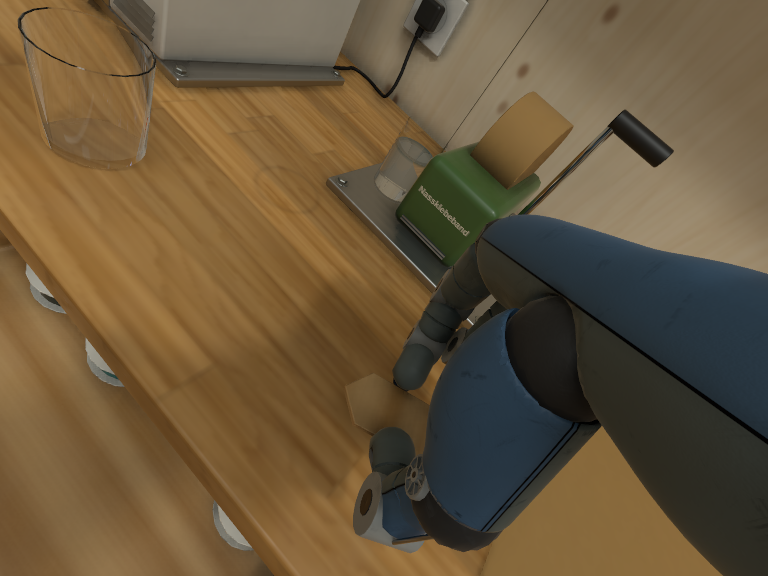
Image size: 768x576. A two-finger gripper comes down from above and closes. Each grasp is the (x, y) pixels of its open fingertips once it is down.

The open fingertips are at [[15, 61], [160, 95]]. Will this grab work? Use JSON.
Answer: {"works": true}

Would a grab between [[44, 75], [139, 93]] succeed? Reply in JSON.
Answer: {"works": false, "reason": "too_narrow"}

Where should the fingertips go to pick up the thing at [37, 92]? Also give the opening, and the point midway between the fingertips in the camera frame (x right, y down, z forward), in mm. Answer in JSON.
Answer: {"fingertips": [[14, 62], [160, 95]], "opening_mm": 90, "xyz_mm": [-226, -162, 297]}

